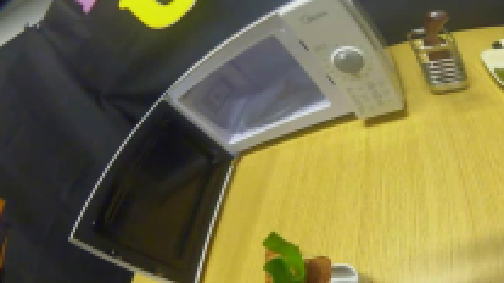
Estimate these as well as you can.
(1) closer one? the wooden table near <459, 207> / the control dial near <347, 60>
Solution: the wooden table
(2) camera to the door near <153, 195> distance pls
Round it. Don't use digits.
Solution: forty-two centimetres
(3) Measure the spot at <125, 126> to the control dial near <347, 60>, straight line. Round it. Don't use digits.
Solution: one hundred three centimetres
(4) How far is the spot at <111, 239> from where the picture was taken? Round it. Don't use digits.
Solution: thirty-two centimetres
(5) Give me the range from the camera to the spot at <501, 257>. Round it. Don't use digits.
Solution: twelve centimetres
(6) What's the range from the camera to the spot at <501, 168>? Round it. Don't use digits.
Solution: eighteen centimetres
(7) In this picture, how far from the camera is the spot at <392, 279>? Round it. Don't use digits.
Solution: nineteen centimetres
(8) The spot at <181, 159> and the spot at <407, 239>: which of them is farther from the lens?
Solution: the spot at <181, 159>
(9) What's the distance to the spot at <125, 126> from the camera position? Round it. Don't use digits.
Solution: one hundred seven centimetres
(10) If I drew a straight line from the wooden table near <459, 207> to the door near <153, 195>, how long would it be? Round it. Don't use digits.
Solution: forty-six centimetres
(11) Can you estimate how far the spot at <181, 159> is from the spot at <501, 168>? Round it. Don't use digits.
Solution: fifty-three centimetres
